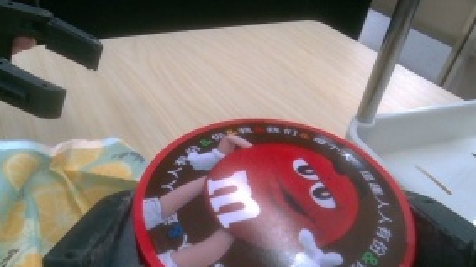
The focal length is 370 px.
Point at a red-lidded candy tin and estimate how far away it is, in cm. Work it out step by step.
Position in the image: (273, 224)
Opposite edges: (142, 253), (412, 253)
Size in the image = 412 − 142 = 270 px
Real size ≈ 5.5 cm
Distance from the camera = focal length × real size ÷ size in the image = 370 × 5.5 ÷ 270 = 7.5 cm
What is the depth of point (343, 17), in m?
1.101
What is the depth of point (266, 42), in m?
0.531
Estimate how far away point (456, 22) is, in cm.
132.5
